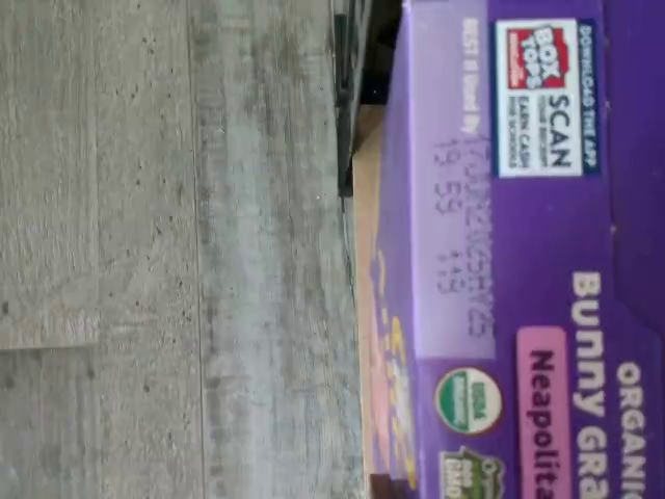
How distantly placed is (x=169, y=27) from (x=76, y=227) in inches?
5.17

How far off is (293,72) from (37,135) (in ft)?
0.508

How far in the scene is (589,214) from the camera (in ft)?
0.317

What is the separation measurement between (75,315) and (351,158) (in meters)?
0.186

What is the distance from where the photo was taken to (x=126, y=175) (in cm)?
37.0

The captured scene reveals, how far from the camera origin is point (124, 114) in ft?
1.225

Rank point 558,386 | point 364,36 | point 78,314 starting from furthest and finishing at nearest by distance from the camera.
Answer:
point 78,314 → point 364,36 → point 558,386

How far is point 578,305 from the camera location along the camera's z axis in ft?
0.317

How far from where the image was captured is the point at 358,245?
301 millimetres

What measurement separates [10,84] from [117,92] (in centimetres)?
6.3

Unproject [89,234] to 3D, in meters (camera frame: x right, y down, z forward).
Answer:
(-0.146, -0.015, 0.367)

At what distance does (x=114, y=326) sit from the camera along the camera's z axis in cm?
36.3

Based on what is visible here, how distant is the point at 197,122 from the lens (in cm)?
37.5

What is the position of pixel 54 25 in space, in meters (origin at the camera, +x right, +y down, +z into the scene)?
(-0.171, -0.140, 0.376)

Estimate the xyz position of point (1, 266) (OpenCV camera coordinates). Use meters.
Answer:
(-0.196, 0.003, 0.363)

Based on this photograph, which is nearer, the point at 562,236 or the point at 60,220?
the point at 562,236

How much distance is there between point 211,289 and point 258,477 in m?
0.111

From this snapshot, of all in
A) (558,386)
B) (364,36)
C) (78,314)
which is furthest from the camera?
(78,314)

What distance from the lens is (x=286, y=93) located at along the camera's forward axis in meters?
0.378

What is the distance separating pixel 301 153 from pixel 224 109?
0.173 feet

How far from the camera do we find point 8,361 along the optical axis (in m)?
0.359

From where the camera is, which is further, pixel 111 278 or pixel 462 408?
pixel 111 278

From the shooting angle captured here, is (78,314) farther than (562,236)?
Yes
